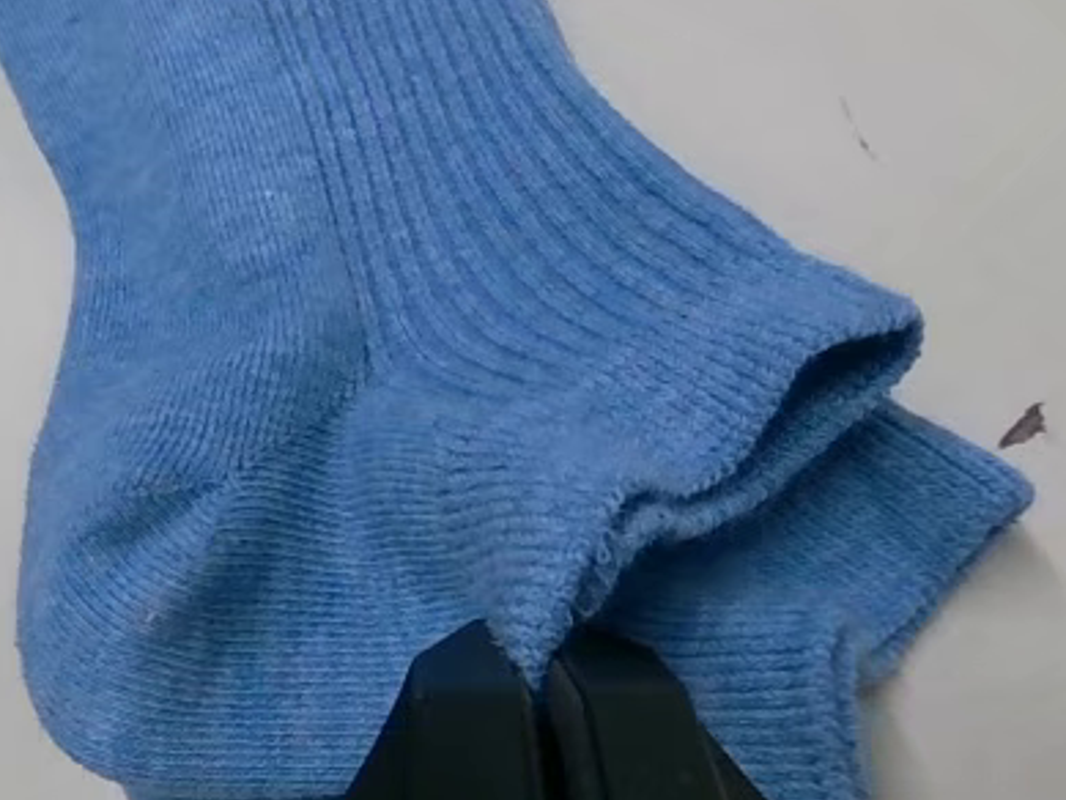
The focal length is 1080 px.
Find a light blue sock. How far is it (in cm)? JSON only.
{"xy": [423, 360], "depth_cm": 12.7}
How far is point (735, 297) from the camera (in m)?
0.11
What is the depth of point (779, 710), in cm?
9.4
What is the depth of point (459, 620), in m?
0.11
